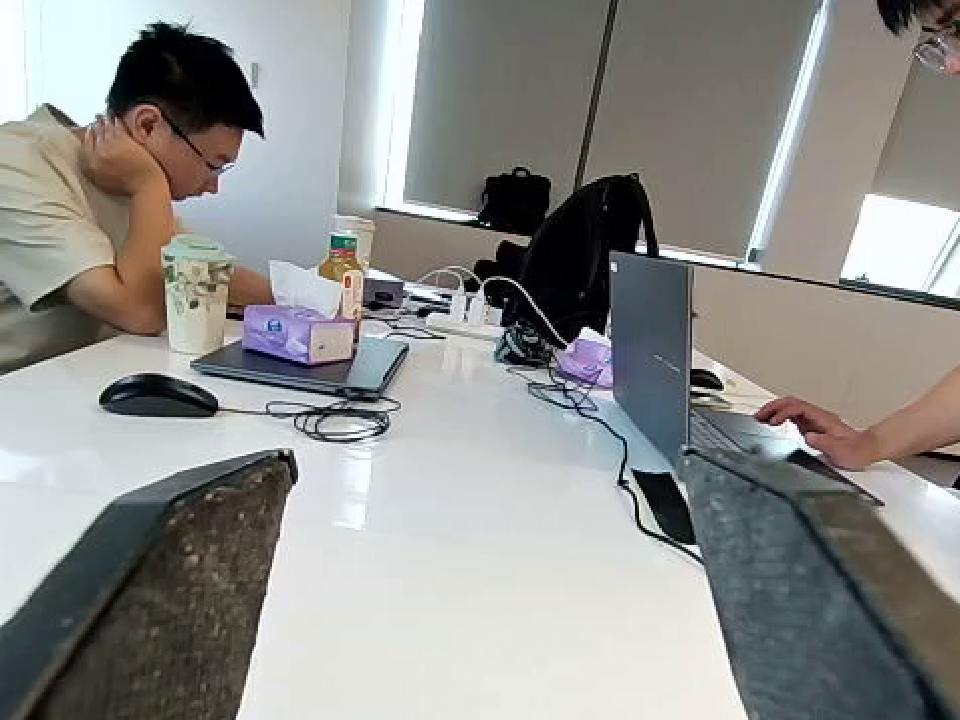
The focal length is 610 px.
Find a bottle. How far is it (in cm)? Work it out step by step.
Location: (341, 265)
Edges: (341, 232), (341, 317)
Size in the image = 317 - 232 = 85 px
Physical size ~ 12.7 cm
Distance from the camera = focal length * physical size / size in the image = 610 * 12.7 / 85 = 91.1 cm
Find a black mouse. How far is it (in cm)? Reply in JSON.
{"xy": [158, 396], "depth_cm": 61.7}
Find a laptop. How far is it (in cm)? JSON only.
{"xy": [360, 380], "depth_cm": 79.9}
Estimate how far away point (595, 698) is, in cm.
34.9
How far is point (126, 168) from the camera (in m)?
0.955
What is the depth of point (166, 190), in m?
0.973
